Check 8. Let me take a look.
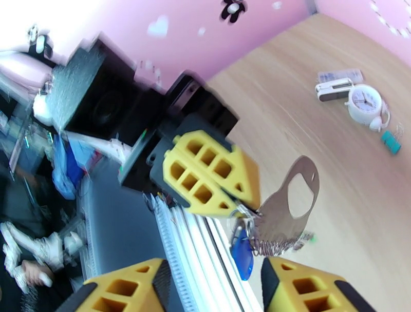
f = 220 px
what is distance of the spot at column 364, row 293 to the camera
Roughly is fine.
255 mm
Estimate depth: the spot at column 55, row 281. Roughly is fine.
649 mm
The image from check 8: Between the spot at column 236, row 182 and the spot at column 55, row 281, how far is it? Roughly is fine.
1062 mm
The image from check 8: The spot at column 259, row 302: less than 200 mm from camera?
no
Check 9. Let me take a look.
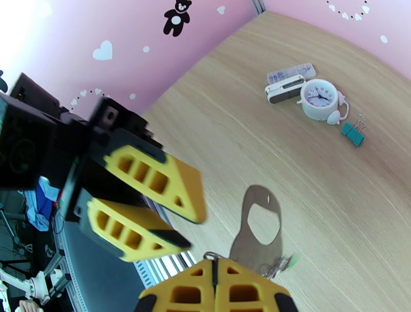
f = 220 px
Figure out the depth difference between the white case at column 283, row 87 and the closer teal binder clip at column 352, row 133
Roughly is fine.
97 mm
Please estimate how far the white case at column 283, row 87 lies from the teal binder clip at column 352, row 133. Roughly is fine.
192 mm
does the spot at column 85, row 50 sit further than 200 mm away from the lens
yes
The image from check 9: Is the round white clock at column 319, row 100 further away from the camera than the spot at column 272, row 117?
no
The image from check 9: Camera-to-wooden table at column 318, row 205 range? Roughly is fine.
361 mm
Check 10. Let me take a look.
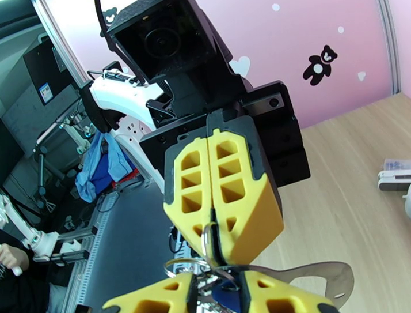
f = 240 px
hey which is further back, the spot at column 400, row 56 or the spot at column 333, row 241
the spot at column 400, row 56
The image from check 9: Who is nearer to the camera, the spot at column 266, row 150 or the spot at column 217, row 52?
the spot at column 266, row 150
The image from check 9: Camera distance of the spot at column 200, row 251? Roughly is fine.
427 mm
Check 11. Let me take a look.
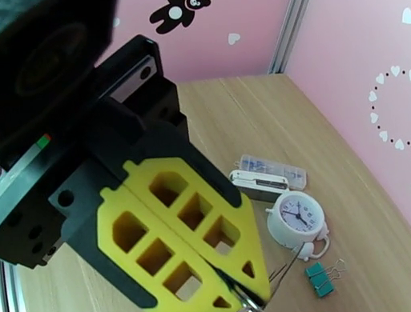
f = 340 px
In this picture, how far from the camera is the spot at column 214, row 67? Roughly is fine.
868 mm
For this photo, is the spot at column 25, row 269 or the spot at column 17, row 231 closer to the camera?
the spot at column 17, row 231
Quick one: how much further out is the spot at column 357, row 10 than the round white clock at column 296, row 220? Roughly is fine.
127 mm
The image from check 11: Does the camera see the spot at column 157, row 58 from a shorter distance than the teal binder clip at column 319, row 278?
yes
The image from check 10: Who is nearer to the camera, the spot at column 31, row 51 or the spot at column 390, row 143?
the spot at column 390, row 143
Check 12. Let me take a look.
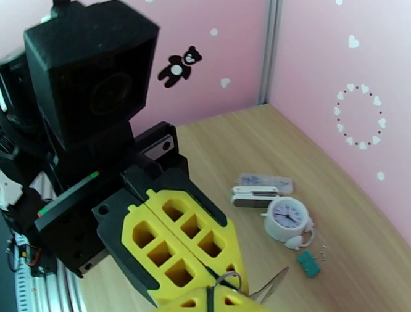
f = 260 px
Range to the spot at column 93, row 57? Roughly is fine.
58 mm
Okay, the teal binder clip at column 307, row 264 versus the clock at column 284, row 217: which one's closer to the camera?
the teal binder clip
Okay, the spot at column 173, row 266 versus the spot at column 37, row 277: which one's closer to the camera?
the spot at column 173, row 266
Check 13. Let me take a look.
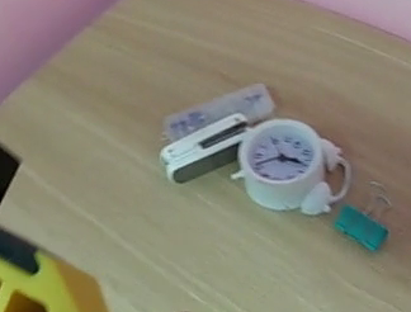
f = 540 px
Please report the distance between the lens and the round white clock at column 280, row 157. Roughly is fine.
543 mm
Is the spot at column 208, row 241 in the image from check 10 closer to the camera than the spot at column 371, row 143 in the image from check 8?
yes
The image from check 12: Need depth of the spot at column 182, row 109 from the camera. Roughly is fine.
830 mm
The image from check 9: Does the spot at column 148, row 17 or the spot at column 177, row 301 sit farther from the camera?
the spot at column 148, row 17
